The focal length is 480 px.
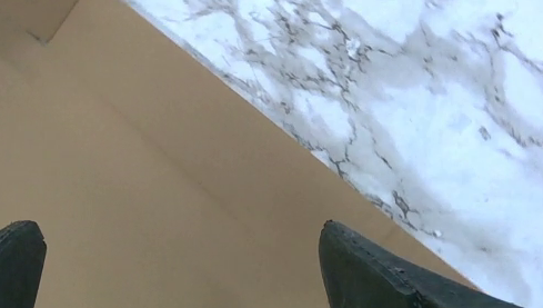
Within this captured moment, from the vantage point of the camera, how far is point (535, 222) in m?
0.283

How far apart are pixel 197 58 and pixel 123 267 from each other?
0.145m

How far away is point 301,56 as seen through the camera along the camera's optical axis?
1.028 feet

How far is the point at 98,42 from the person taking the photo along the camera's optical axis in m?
0.320

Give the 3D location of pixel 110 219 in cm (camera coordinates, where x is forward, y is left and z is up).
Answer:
(30.5, 10.6, -4.3)

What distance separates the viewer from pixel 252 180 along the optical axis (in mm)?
298

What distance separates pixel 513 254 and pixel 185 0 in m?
0.251

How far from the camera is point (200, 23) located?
0.324 meters

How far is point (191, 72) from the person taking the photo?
1.024ft

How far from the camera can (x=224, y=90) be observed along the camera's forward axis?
308mm

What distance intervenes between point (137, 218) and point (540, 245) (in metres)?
0.231

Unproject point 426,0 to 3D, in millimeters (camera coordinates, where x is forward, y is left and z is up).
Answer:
(312, -92, 93)

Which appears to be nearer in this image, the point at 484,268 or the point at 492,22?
the point at 484,268

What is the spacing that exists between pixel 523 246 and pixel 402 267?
208 millimetres

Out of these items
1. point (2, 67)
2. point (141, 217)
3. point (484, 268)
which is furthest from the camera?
point (2, 67)

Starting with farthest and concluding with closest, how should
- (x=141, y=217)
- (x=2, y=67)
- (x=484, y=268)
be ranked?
(x=2, y=67), (x=141, y=217), (x=484, y=268)

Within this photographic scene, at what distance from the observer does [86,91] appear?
0.316m

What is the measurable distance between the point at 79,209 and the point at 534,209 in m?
0.271

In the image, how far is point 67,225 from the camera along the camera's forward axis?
30.7cm

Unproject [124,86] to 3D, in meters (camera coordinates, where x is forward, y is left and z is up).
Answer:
(0.314, 0.098, 0.046)

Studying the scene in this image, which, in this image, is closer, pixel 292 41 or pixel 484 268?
pixel 484 268

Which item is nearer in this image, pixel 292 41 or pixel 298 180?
pixel 298 180

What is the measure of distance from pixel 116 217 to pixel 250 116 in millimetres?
109
